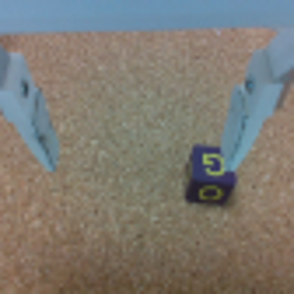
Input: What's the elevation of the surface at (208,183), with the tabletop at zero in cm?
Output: 3.2 centimeters.
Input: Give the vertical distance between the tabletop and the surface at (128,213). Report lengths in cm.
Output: 0.0 centimeters.
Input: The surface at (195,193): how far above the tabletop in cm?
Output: 1.5 centimeters.
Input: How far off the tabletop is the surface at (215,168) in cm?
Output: 3.5 centimeters.
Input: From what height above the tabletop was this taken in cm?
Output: 27.4 centimeters.
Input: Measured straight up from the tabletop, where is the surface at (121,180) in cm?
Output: 0.0 centimeters.
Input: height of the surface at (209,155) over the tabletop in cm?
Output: 3.5 centimeters.
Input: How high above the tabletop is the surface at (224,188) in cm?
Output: 2.7 centimeters.
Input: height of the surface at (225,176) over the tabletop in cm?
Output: 3.5 centimeters.
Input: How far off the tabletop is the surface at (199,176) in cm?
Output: 3.4 centimeters.
